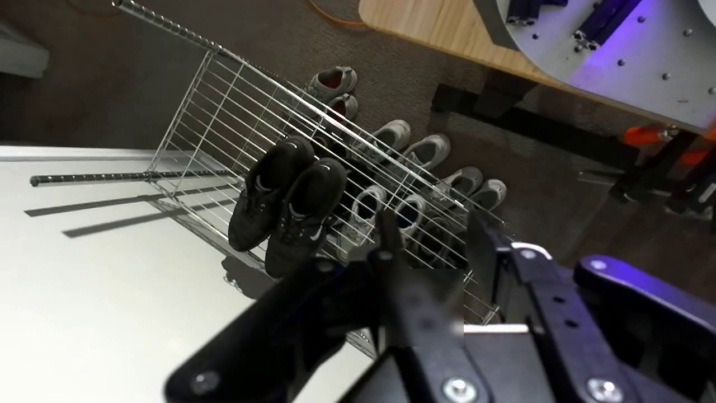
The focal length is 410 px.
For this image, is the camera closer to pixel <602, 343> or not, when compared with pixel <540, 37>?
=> Yes
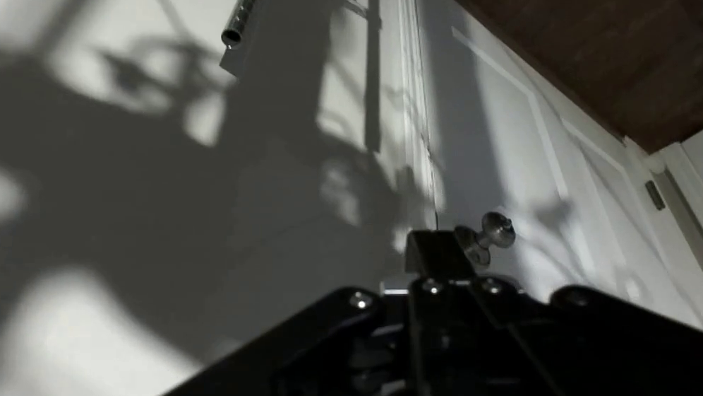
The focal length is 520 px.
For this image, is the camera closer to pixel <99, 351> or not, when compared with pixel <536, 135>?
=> Yes
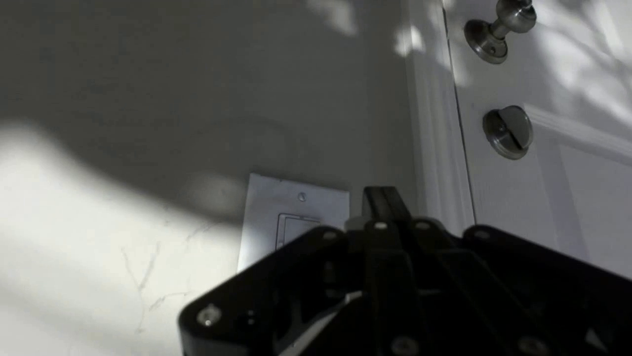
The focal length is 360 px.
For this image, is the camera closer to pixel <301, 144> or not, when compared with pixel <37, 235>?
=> No
